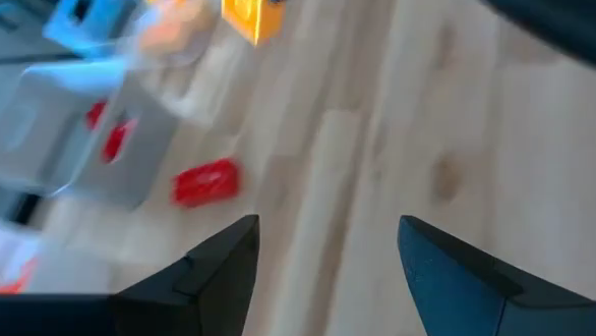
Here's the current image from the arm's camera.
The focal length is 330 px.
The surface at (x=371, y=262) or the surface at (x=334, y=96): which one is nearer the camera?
The surface at (x=371, y=262).
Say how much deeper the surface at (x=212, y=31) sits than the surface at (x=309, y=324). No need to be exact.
18 cm.
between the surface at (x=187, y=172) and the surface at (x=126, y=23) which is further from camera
The surface at (x=126, y=23).
